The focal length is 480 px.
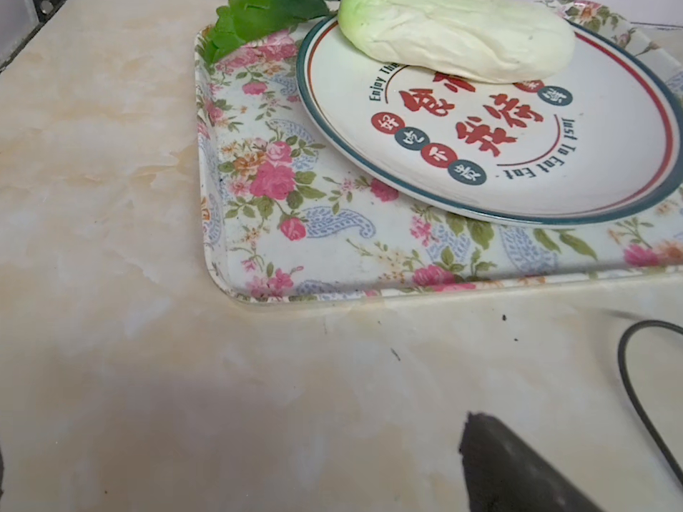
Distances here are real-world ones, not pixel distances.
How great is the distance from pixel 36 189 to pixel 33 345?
0.084m

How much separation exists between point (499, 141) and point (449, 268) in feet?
0.288

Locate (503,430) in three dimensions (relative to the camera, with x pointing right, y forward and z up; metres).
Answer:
(0.027, 0.101, -0.029)

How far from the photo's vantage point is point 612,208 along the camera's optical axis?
241 mm

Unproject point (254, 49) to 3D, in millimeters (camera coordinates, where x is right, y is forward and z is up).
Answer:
(-58, 312, 132)

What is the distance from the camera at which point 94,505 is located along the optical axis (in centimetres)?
15.5

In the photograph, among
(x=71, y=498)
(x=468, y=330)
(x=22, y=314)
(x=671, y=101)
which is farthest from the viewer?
(x=671, y=101)

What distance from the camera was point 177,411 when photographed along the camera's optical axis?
17.7cm

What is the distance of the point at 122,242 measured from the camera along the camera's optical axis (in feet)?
0.693

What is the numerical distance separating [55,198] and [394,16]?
0.694 ft

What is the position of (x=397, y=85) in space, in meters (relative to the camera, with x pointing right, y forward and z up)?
(0.033, 0.300, 0.098)

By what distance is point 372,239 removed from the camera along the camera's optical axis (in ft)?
0.774

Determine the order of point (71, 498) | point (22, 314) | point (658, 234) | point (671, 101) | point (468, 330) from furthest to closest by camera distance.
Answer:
point (671, 101), point (658, 234), point (468, 330), point (22, 314), point (71, 498)

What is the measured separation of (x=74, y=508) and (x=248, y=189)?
14.5 cm

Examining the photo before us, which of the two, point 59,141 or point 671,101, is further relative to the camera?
point 671,101

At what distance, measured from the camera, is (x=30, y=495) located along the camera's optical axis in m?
0.151

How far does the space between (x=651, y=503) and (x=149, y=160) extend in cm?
23.7

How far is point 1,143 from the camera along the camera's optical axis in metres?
0.232

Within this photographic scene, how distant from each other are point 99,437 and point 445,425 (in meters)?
0.125

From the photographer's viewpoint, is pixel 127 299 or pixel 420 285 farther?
pixel 420 285

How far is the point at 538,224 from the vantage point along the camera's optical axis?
224 mm

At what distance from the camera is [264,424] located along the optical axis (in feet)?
0.597

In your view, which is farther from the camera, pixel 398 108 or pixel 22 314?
pixel 398 108
